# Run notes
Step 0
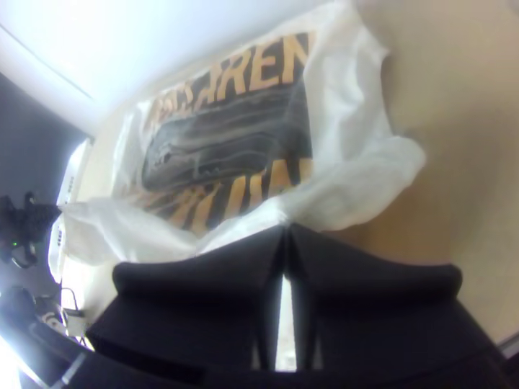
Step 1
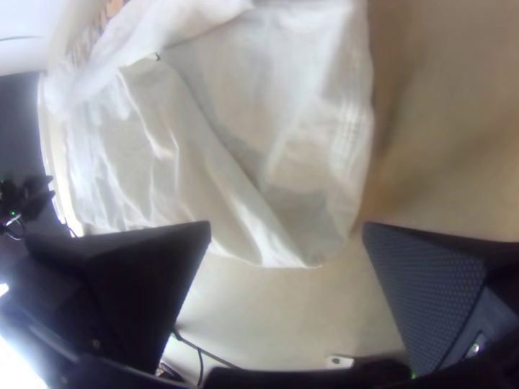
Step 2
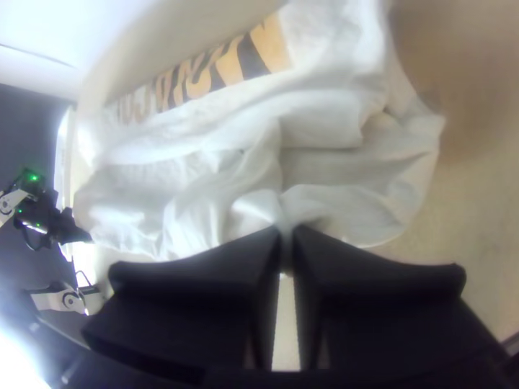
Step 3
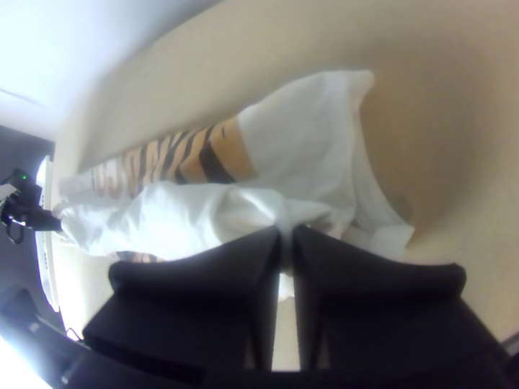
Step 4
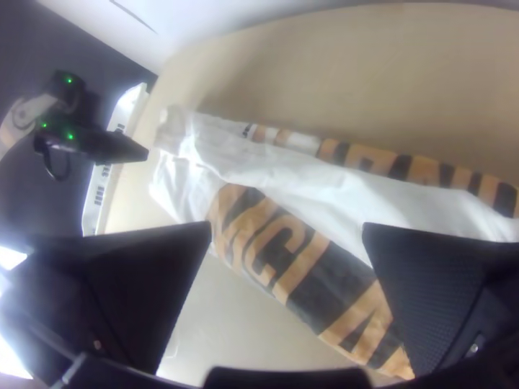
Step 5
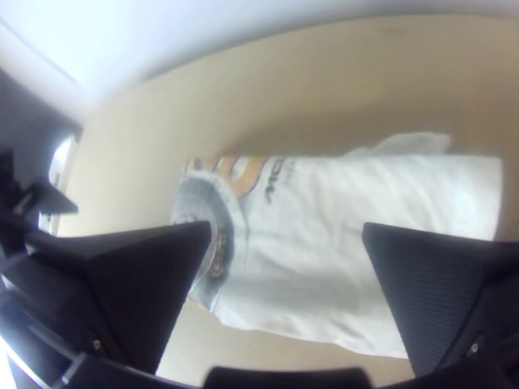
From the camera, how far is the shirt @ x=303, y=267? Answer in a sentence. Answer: I'd estimate 176 millimetres.
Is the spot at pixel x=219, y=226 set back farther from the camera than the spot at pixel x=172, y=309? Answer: Yes.
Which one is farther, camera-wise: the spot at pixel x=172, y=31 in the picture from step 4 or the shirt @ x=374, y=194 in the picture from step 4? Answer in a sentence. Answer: That would be the spot at pixel x=172, y=31 in the picture from step 4.
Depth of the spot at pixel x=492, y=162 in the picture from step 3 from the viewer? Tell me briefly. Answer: Depth: 134 millimetres.
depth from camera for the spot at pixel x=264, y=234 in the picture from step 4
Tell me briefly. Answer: 229 millimetres or so.
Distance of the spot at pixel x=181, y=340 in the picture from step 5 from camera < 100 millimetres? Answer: No.
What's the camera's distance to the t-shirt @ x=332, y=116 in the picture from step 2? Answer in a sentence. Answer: The depth is 167 millimetres.
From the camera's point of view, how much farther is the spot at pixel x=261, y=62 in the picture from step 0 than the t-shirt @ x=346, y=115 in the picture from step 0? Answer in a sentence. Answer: It's 117 millimetres deeper.
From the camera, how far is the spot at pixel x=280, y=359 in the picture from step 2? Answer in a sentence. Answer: The depth is 230 millimetres.
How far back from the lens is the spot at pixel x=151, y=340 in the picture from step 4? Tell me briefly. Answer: Estimated at 65 millimetres.
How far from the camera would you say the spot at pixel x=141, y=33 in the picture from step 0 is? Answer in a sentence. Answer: That's 628 millimetres.
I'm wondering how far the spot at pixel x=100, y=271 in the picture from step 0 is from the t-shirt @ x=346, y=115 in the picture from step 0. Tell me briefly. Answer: About 560 millimetres, straight-line.
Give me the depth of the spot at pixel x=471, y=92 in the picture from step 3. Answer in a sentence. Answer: That's 143 millimetres.
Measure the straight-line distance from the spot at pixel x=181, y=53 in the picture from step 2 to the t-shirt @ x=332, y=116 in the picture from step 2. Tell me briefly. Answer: About 279 millimetres, straight-line.
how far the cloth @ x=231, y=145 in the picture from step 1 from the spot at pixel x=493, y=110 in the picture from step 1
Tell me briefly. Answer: roughly 161 millimetres
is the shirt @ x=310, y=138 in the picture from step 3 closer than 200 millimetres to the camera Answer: Yes.
